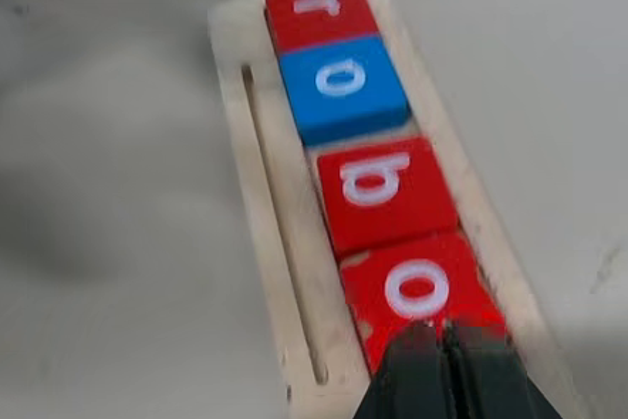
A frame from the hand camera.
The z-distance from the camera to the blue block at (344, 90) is 159 millimetres.
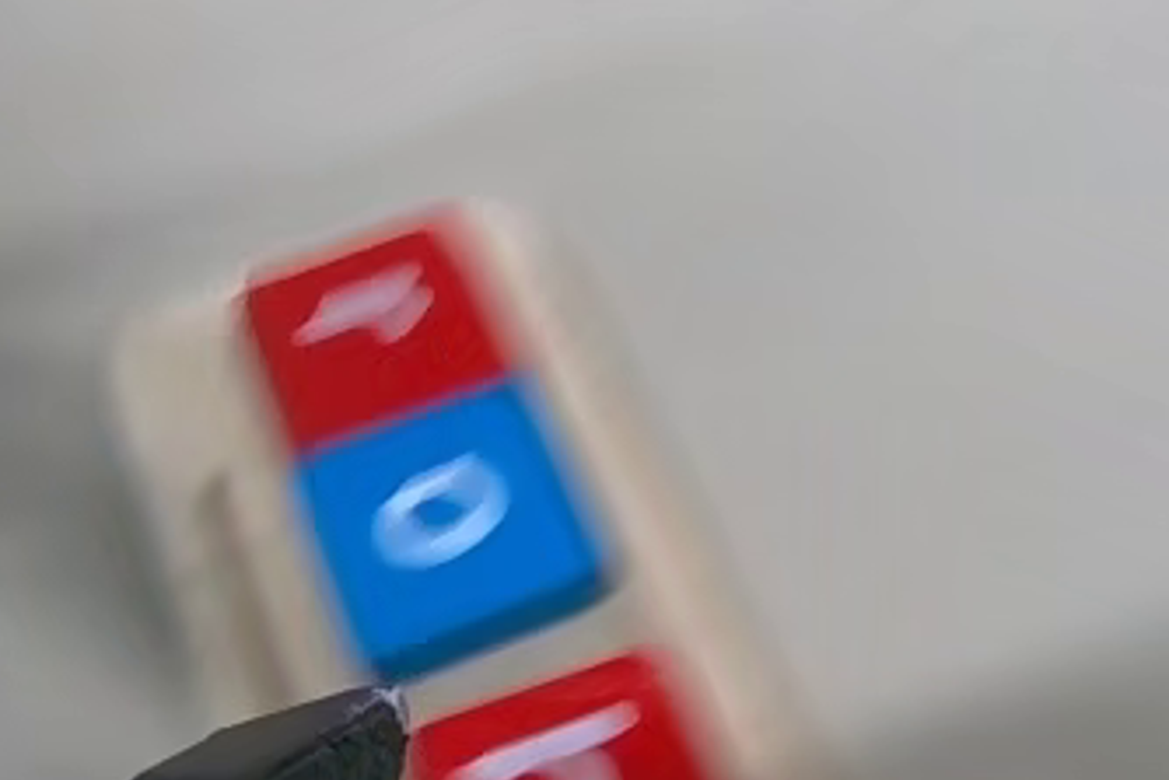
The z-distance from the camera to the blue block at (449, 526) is 166 millimetres.
